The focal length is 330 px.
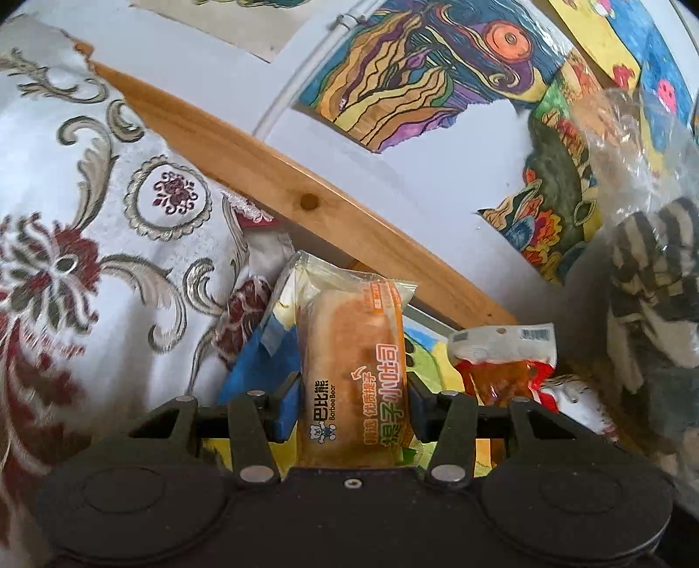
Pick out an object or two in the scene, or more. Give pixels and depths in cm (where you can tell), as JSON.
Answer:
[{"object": "red-and-orange snack pouch", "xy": [502, 367], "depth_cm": 19.5}, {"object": "wrapped bread snack", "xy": [349, 349], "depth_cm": 14.4}, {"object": "clear plastic bag", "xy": [633, 144]}]

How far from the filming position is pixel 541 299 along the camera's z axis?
1.713 feet

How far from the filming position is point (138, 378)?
0.14 meters

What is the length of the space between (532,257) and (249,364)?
47.4 cm

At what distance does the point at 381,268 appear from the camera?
1.247 ft

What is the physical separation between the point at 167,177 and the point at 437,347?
34.8 cm

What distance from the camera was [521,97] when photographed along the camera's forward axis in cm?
36.5

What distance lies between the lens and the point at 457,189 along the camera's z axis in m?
0.42

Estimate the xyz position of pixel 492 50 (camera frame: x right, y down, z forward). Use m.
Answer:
(0.195, -0.353, 0.330)

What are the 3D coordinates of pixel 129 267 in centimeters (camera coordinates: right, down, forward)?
(-12.8, -1.9, 15.4)

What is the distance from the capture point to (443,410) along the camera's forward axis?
0.10 metres

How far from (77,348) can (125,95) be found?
30.2cm

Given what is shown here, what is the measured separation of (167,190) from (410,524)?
0.23 metres

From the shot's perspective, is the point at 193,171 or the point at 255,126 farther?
the point at 255,126

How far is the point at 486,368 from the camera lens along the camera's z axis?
198 millimetres

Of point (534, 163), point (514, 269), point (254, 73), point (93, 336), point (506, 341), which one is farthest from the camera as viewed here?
point (514, 269)

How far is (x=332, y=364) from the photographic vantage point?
0.14 m

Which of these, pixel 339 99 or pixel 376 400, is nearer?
pixel 376 400
